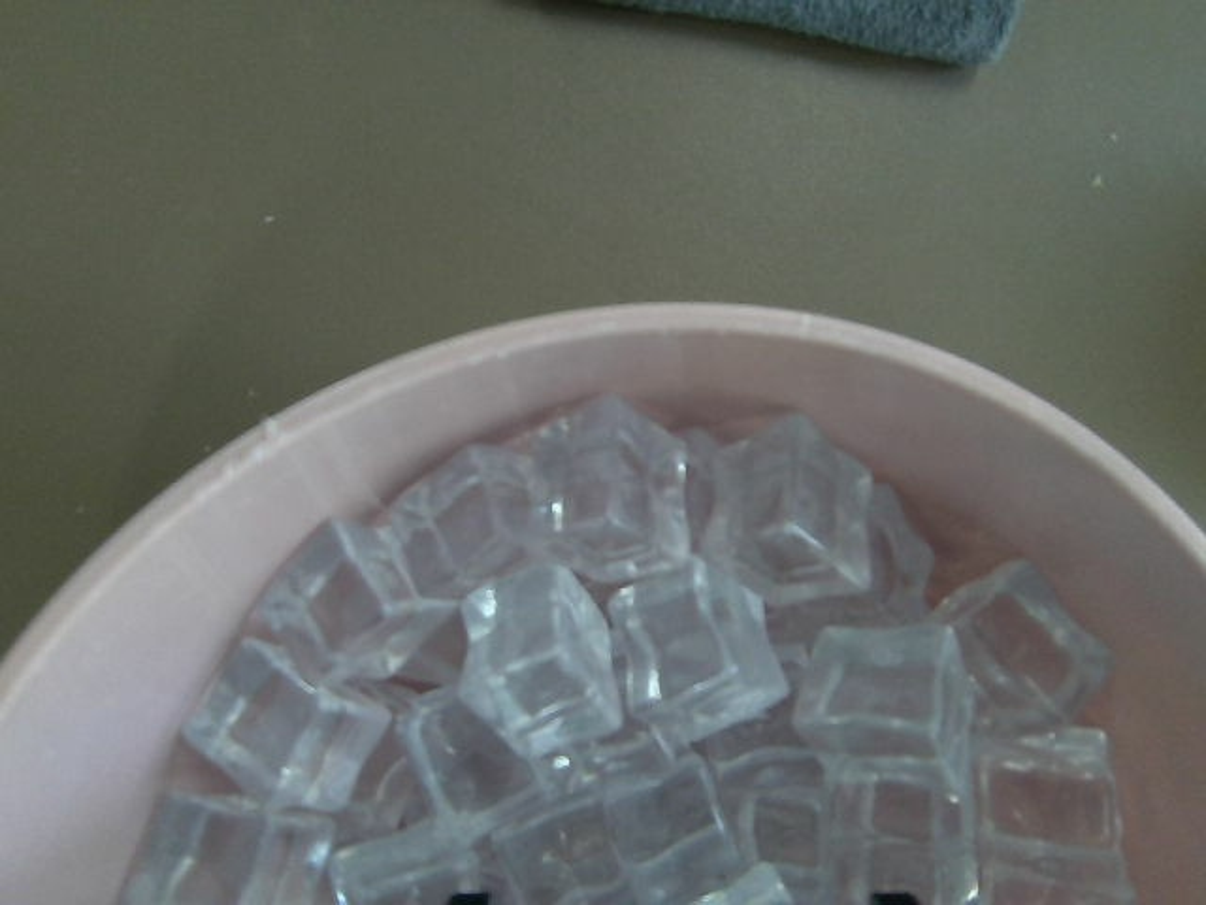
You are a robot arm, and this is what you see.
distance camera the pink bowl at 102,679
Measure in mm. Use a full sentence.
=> The depth of the pink bowl at 102,679 is 115 millimeters.
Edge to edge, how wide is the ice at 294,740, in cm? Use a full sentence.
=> The span of the ice at 294,740 from edge to edge is 2.9 centimeters.
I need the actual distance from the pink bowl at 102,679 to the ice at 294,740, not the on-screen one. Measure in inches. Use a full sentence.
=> From the pink bowl at 102,679 to the ice at 294,740 it is 1.6 inches.
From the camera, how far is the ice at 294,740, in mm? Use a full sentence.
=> From the viewpoint of this photo, the ice at 294,740 is 149 millimeters away.
